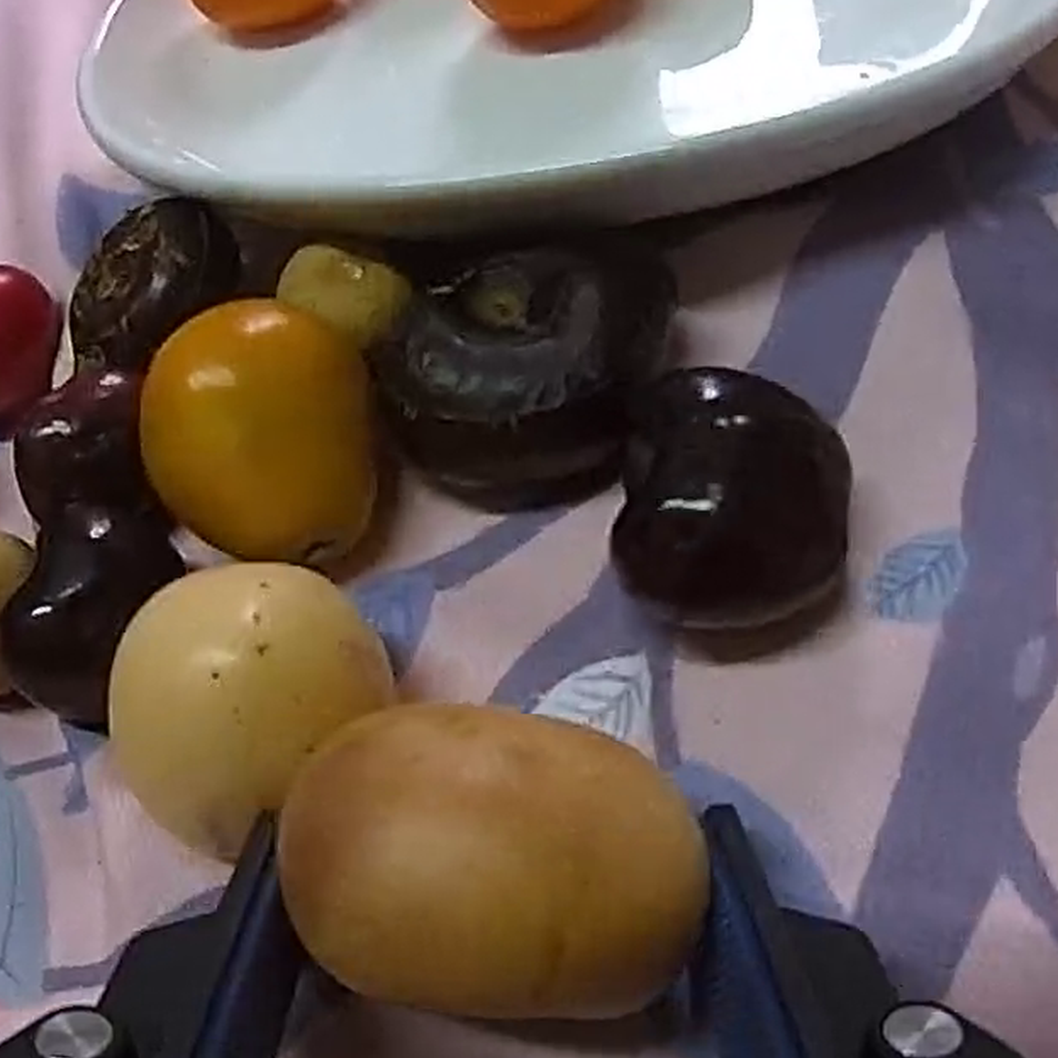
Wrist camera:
For the tan oval fruit located at column 497, row 858, is its width over 30 millimetres? Return a boolean. True
Distance between the white oval plate located at column 692, row 95 and the pale yellow fruit located at column 243, row 689 please
Answer in mm. 155 millimetres.
Who's farther from the camera here, the pale yellow fruit located at column 243, row 689 or the white oval plate? The white oval plate.
